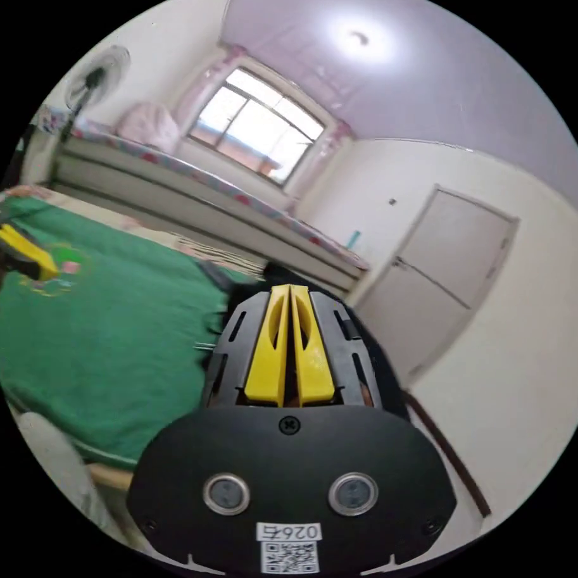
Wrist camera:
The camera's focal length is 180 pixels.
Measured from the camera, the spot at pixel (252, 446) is 0.039 metres away.
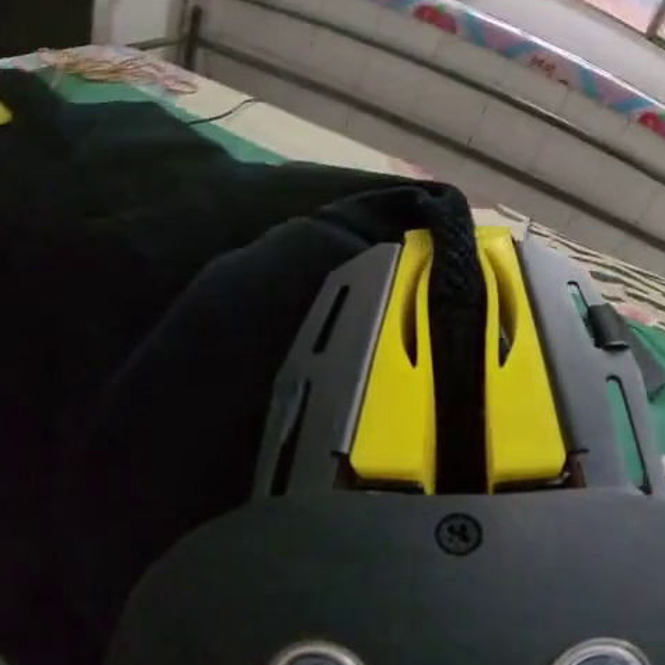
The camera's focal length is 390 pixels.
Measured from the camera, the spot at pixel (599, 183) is 1.054 metres away.
